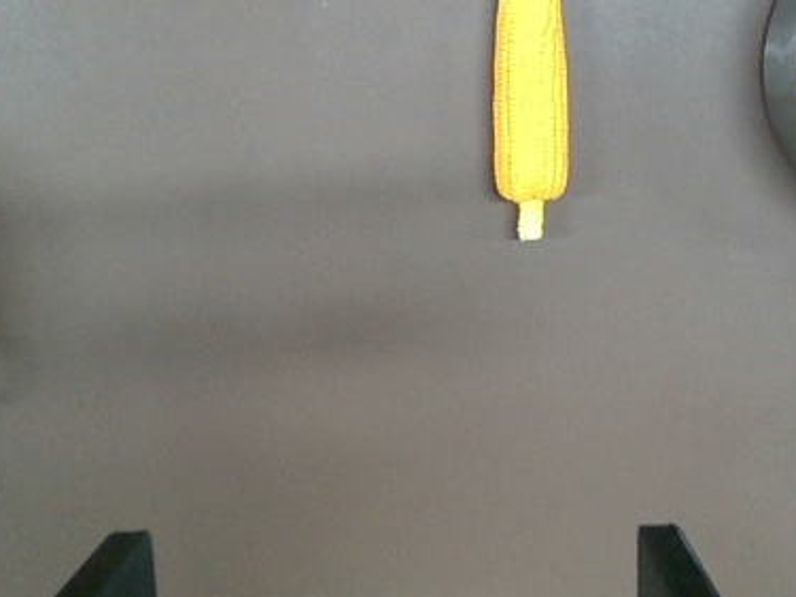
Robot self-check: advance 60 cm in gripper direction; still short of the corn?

no

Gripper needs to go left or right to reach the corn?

Easy: right.

